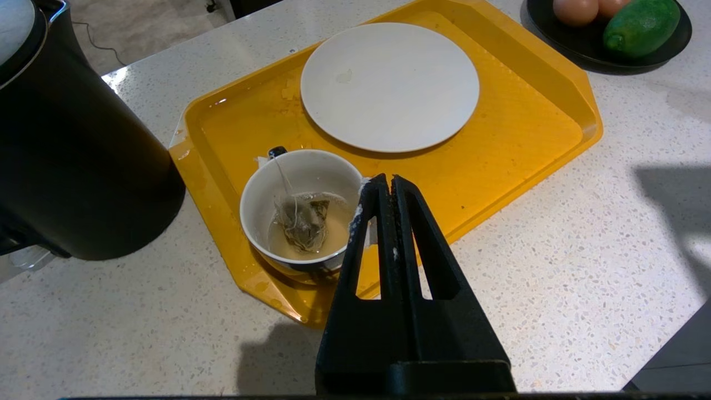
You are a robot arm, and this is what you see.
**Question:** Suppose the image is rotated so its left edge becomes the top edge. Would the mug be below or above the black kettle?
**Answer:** below

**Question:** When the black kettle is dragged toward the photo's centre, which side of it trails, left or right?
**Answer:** left

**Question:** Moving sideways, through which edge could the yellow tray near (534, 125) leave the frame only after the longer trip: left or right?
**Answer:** left

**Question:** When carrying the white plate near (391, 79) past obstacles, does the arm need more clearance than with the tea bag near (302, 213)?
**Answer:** yes

